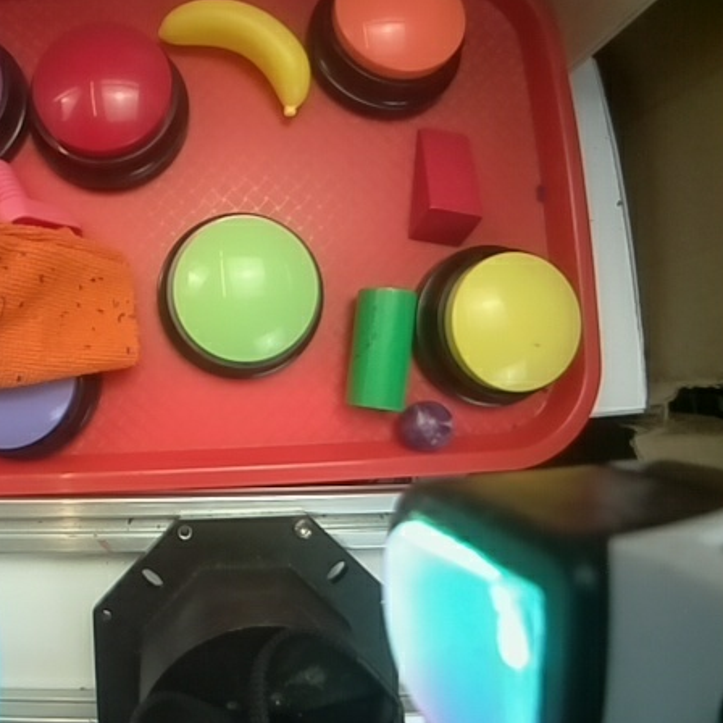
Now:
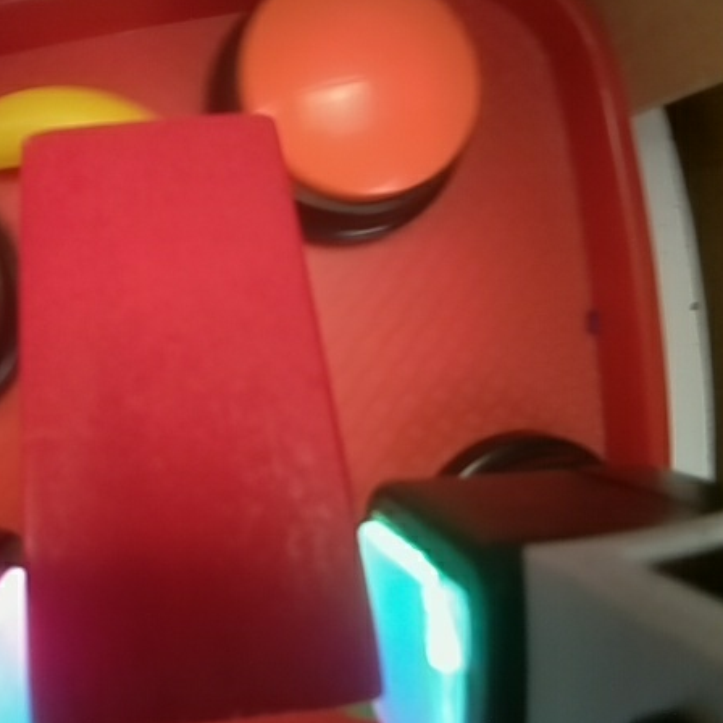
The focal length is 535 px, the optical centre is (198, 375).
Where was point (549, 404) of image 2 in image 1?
[510, 241]
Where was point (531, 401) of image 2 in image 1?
[497, 236]
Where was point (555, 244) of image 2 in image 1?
[516, 141]
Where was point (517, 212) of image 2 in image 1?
[491, 118]
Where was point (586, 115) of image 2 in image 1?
[537, 64]
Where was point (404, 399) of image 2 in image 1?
[412, 220]
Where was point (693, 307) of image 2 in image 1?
[618, 203]
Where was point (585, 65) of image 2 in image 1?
[536, 34]
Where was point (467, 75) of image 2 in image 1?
[457, 18]
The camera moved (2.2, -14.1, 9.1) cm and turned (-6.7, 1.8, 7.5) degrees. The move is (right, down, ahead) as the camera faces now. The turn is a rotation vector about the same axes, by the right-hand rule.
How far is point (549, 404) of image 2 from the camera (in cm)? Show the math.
Match in image 1: (510, 241)
Lens distortion: too large to triangulate
Depth ≈ 19.3 cm
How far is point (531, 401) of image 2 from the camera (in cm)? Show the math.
Match in image 1: (497, 236)
Lens distortion: too large to triangulate
Depth ≈ 19.2 cm
